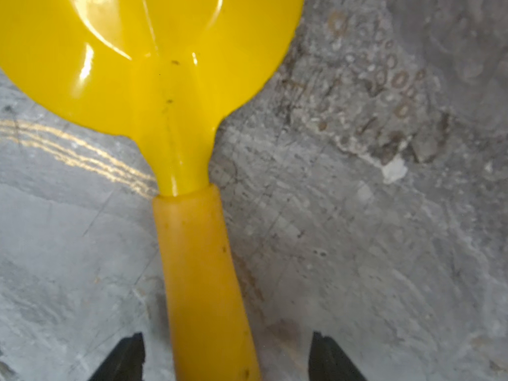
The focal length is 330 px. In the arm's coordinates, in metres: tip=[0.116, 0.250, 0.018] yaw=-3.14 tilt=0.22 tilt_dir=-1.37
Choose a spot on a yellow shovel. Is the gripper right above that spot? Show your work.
Yellow shovel: at (134, 0)
Where the gripper would land: (231, 354)
Offset right in the picture ~ -0.023 m
Offset up in the picture ~ 0.086 m
Picture right, in the arm's axes = (cos(yaw), sin(yaw)) = (cos(-3.14), sin(-3.14)) = (-1.000, -0.002)
Picture up, in the arm's axes = (-sin(yaw), cos(yaw)) = (0.002, -1.000)
Move = offset right * picture right + offset up * picture up = -0.023 * (-1.000, -0.002) + 0.086 * (0.002, -1.000) = (0.023, -0.086) m
Target = tip + move = (0.116, 0.250) + (0.023, -0.086) = (0.139, 0.164) m
Distance to move = sqrt(0.023**2 + (-0.086)**2) = 0.089 m
Lined up (within 0.02 m)? 0.089 >= 0.02, so no
